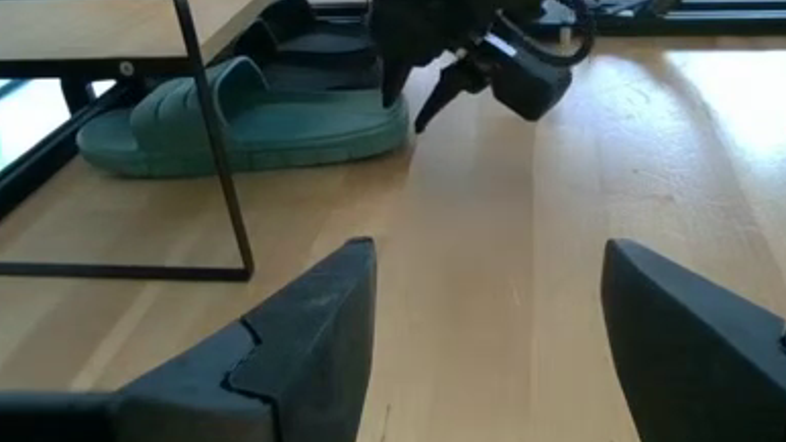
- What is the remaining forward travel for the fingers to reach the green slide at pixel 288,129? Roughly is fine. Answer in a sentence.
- Only counting the approach direction, the green slide at pixel 288,129 is forward of the fingertip plane by 16 in.
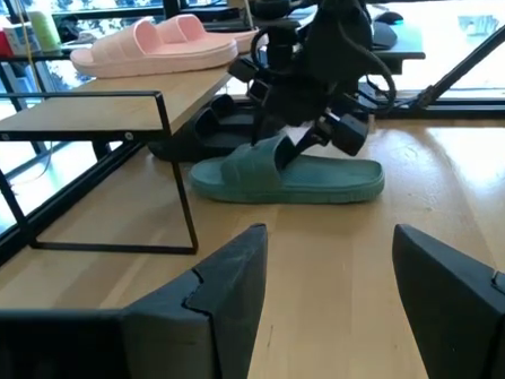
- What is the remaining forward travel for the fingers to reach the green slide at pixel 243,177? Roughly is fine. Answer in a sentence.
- Only counting the approach direction, the green slide at pixel 243,177 is forward of the fingertip plane by 14 in.
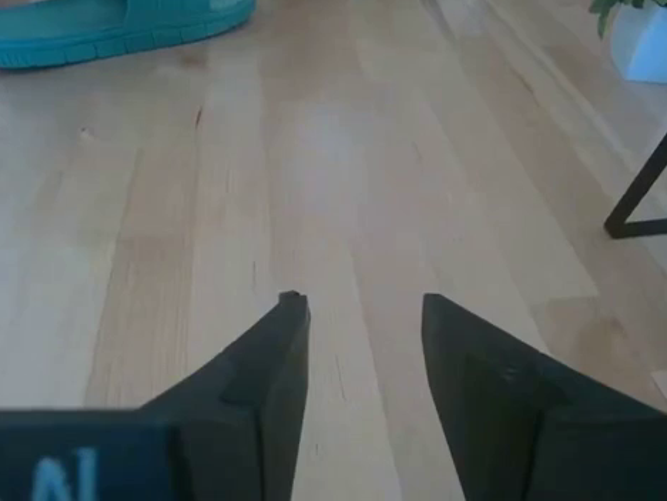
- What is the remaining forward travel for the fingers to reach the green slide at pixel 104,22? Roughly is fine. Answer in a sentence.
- Only counting the approach direction, the green slide at pixel 104,22 is forward of the fingertip plane by 14 in.
